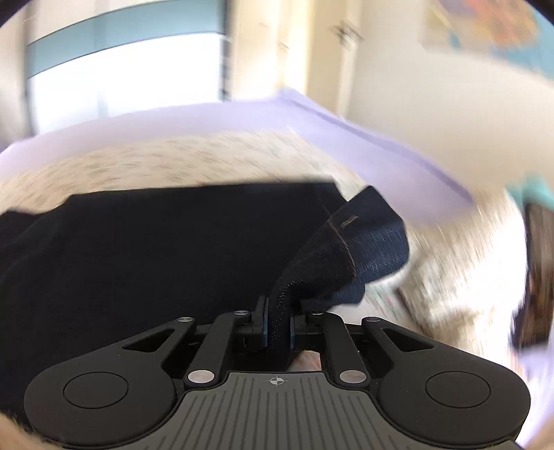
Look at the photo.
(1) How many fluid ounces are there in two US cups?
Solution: Two US cups contain 16 US fluid ounces.
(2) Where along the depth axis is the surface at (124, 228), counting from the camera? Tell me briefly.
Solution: The distance between the lens and the surface at (124, 228) is 25.6 centimeters.
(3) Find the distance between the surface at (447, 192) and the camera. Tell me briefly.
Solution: From the lens, the surface at (447, 192) is about 38.9 centimeters away.
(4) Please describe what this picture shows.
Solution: A black two-fingered gripper holds a bunched edge of a dark garment spread over a pale patterned surface with lavender fabric along its border, in a bright room with a blurred background.
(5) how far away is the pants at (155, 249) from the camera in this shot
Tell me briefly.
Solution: The pants at (155, 249) has a depth from the camera of 23.6 centimeters.
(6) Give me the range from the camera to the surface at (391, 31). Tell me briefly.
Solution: In this image, the depth of the surface at (391, 31) is roughly 109.0 centimeters.
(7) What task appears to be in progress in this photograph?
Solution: Handling or folding fabric.
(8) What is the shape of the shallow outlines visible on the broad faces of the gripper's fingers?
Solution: The outlines are oval.
